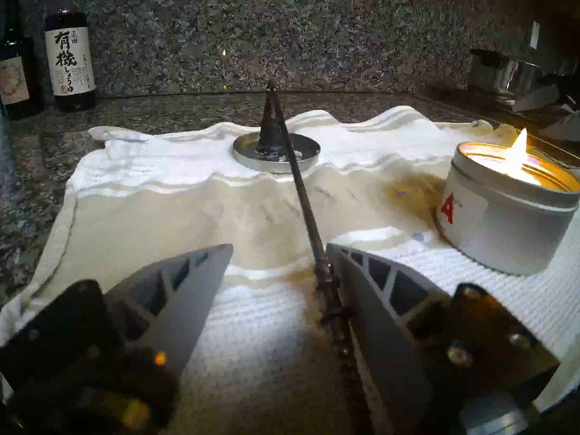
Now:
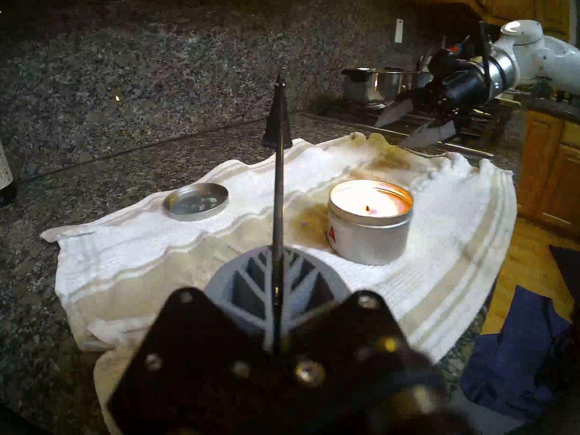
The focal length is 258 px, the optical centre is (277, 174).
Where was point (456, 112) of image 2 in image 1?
out of view
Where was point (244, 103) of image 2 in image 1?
[350, 69]
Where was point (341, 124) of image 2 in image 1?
[461, 112]
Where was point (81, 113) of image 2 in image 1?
[178, 42]
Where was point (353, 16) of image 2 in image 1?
[489, 3]
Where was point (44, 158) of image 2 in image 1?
[132, 80]
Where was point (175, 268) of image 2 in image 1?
[212, 196]
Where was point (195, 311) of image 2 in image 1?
on the gripper
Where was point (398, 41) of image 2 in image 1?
[533, 46]
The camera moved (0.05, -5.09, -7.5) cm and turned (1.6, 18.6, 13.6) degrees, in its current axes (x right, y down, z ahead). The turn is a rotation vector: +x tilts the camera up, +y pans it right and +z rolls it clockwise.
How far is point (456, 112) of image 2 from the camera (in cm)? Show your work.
Match in image 1: out of view, so can't triangulate
Depth ≈ 33.8 cm
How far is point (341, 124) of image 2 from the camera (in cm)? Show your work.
Match in image 1: (461, 112)
Lens distortion: too large to triangulate
Depth ≈ 70.2 cm
